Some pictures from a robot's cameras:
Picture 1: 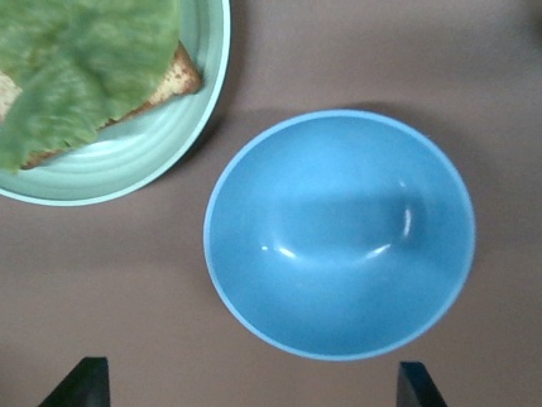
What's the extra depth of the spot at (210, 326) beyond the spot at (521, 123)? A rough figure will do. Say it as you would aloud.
six centimetres

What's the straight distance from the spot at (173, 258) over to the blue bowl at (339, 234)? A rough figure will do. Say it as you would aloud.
eleven centimetres

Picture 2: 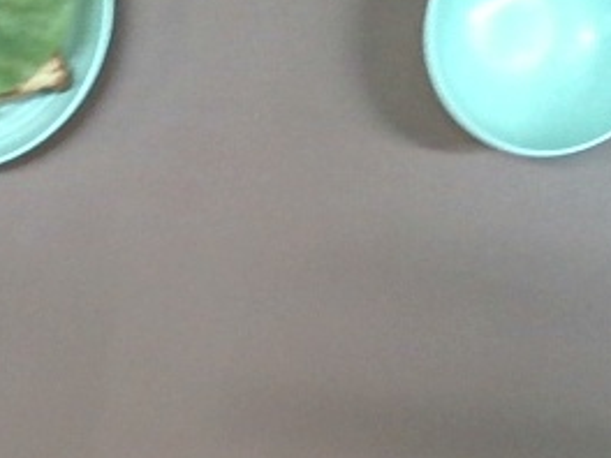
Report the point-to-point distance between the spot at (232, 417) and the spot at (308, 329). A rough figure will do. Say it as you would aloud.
eight centimetres

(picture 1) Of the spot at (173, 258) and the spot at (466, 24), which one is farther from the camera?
the spot at (173, 258)

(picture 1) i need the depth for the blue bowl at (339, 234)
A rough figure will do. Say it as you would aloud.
twenty-nine centimetres

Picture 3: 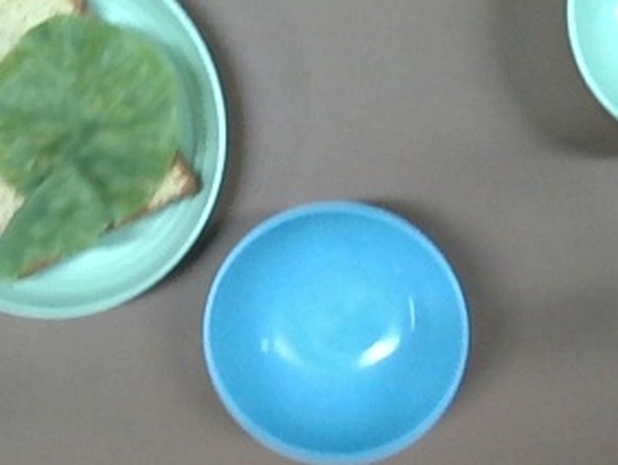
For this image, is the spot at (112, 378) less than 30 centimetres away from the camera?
nope

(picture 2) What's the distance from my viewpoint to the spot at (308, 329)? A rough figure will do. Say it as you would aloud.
fifty-seven centimetres

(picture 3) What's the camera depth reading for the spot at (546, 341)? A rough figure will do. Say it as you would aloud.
forty-seven centimetres

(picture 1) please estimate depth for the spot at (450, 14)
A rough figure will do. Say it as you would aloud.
twenty-six centimetres

